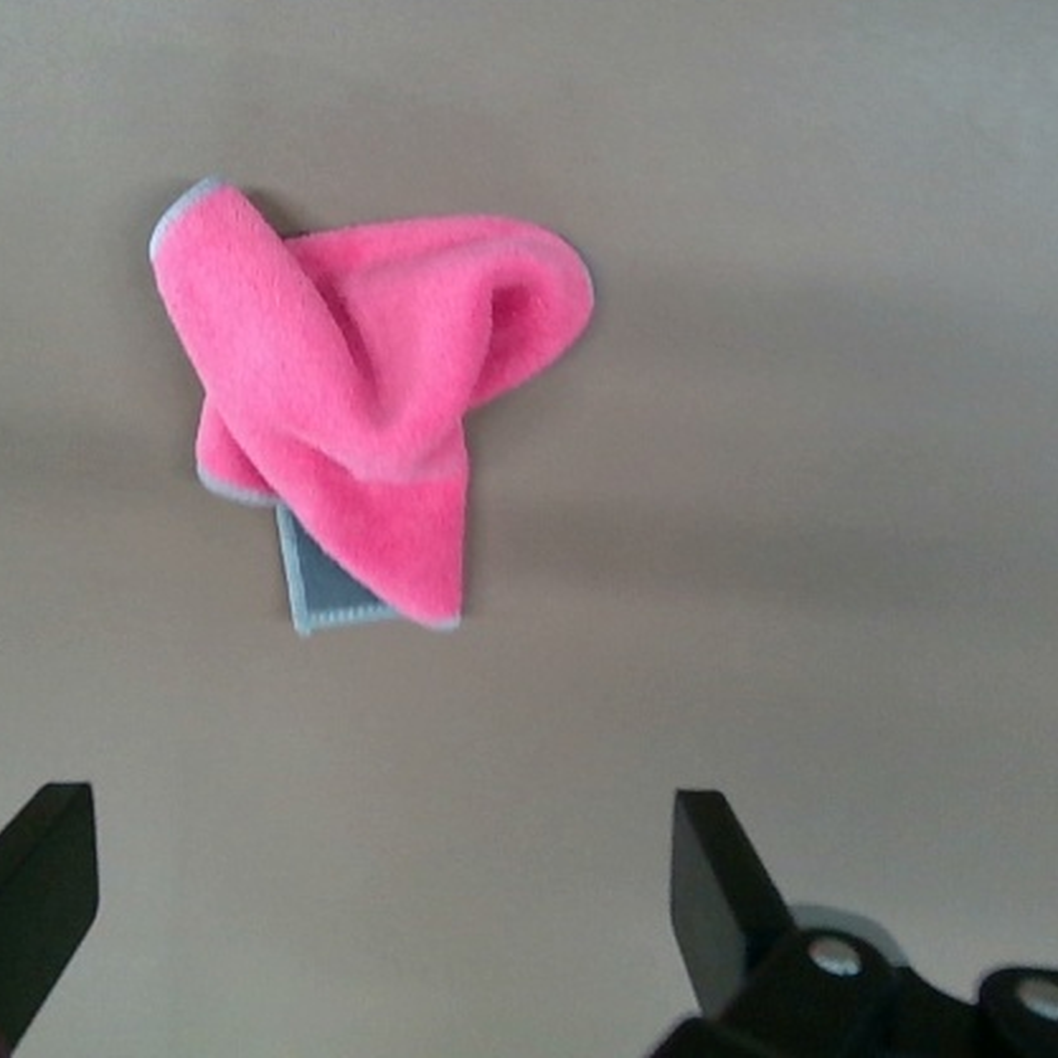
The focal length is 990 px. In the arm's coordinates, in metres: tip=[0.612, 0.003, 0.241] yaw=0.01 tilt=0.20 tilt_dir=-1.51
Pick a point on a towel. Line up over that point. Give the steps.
Towel: at (364, 399)
Going straight down, the gripper lands at: (414, 468)
Gap right in the picture ≈ -0.016 m
Gap up in the picture ≈ 0.022 m
Picture right, in the arm's axes = (cos(yaw), sin(yaw)) = (cos(0.01), sin(0.01)) = (1.000, 0.010)
Picture up, in the arm's axes = (-sin(yaw), cos(yaw)) = (-0.010, 1.000)
Move = gap right × picture right + gap up × picture up = -0.016 × (1.000, 0.010) + 0.022 × (-0.010, 1.000) = (-0.016, 0.022) m
Target = tip + move = (0.612, 0.003) + (-0.016, 0.022) = (0.596, 0.025) m
Length of the move = √((-0.016)² + 0.022²) = 0.027 m
Lined up already (within 0.02 m)? 0.027 ≥ 0.02, so no
